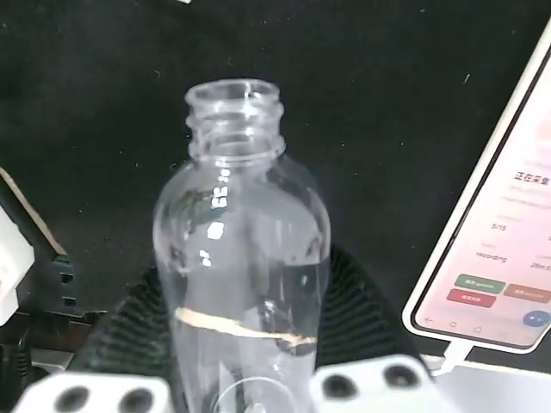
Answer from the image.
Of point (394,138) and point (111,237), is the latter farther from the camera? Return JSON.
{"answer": true}
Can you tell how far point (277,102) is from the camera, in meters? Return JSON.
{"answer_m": 0.166}
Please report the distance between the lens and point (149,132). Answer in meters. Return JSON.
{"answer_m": 0.175}
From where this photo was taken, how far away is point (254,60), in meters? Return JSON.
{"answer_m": 0.158}
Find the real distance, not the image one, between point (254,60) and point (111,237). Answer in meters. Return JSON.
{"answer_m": 0.117}
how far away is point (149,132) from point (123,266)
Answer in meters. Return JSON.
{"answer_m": 0.081}
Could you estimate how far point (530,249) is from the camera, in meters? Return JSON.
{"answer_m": 0.184}
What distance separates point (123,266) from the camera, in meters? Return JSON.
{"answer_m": 0.214}
